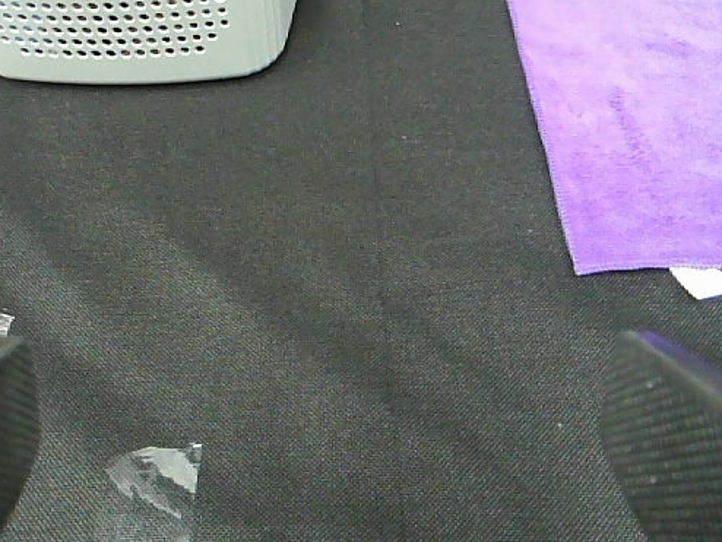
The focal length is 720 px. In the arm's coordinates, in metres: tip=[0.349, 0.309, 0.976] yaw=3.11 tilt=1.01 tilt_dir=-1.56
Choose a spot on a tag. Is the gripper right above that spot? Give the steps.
Tag: at (706, 282)
Going straight down, the gripper lands: below the picture
Offset right in the picture ~ 0.204 m
Offset up in the picture ~ 0.159 m
Picture right, in the arm's axes = (cos(yaw), sin(yaw)) = (cos(3.11), sin(3.11)) = (-1.000, 0.032)
Picture up, in the arm's axes = (-sin(yaw), cos(yaw)) = (-0.032, -1.000)
Move = offset right * picture right + offset up * picture up = 0.204 * (-1.000, 0.032) + 0.159 * (-0.032, -1.000) = (-0.209, -0.152) m
New position = tip + move = (0.349, 0.309) + (-0.209, -0.152) = (0.140, 0.157) m
Distance to move = sqrt((-0.209)**2 + (-0.152)**2) = 0.258 m
Lined up (within 0.02 m)? 0.258 >= 0.02, so no
